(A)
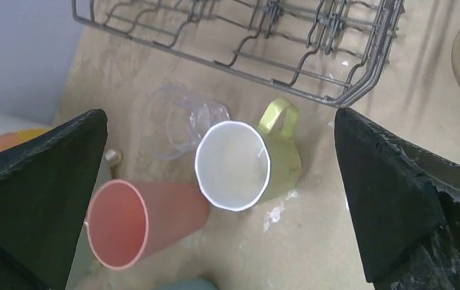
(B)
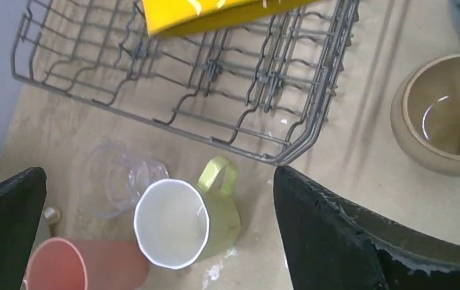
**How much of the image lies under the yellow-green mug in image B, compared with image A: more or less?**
less

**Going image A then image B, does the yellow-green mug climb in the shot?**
no

